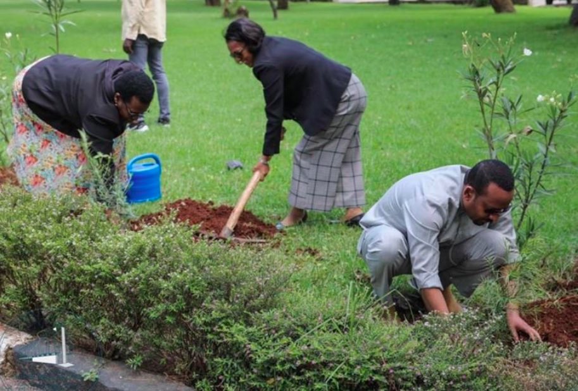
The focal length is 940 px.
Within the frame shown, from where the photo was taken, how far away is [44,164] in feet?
20.8

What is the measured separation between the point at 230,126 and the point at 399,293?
18.8 ft

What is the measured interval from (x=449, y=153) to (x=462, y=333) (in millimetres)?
5234

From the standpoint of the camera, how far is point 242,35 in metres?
6.12

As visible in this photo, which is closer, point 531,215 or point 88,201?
point 88,201

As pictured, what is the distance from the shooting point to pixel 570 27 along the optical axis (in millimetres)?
21000

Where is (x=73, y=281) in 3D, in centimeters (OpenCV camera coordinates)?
(-97, 39, 426)

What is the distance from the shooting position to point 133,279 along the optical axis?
3.97m

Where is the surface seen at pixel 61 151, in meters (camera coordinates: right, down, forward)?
(-1.52, -0.29, 6.28)

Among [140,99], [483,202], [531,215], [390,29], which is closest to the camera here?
[483,202]

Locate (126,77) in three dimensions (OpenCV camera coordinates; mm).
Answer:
(-950, -689, 5512)

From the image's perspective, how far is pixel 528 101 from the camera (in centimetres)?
1181

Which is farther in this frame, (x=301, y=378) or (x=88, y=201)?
(x=88, y=201)

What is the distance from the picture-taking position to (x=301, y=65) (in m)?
6.41

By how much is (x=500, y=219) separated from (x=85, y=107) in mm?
2594

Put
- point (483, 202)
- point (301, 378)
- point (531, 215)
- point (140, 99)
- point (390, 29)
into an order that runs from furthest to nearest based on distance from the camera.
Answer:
point (390, 29)
point (531, 215)
point (140, 99)
point (483, 202)
point (301, 378)

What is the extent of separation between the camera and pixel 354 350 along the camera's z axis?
3523 millimetres

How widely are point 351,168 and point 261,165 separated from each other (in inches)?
31.4

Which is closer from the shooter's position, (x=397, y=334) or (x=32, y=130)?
(x=397, y=334)

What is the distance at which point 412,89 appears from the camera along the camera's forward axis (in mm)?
13242

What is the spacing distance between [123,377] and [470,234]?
1.86 metres

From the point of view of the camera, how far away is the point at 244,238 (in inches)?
241

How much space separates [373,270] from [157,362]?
1266 mm
